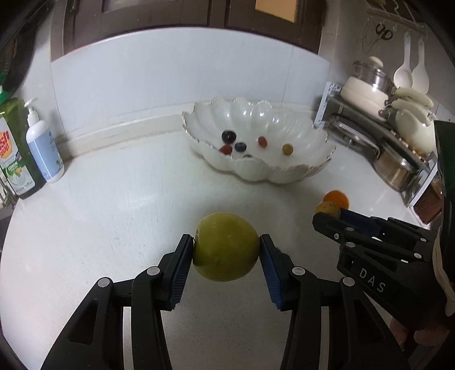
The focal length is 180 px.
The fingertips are seven centimetres off the countertop.
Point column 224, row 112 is four centimetres above the countertop.
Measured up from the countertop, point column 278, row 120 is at four centimetres.
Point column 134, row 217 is zero centimetres above the countertop.
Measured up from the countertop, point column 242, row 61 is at seventeen centimetres.
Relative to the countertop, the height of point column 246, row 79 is twelve centimetres.
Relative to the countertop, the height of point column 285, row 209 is zero centimetres.
